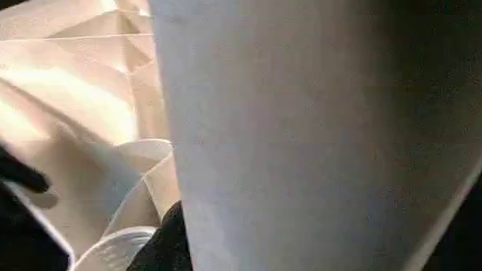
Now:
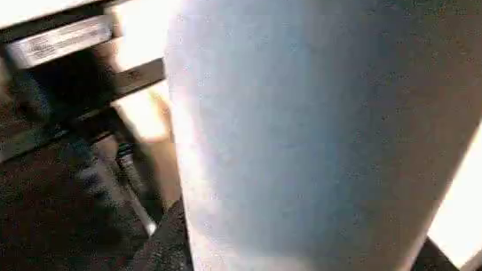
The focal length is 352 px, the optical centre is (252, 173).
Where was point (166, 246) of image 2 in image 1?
on the gripper
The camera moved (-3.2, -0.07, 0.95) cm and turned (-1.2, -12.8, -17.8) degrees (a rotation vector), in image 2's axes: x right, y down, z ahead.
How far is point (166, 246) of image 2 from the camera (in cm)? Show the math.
In image 1: it moves with the camera, so can't triangulate
Depth by eye ~ 7.7 cm
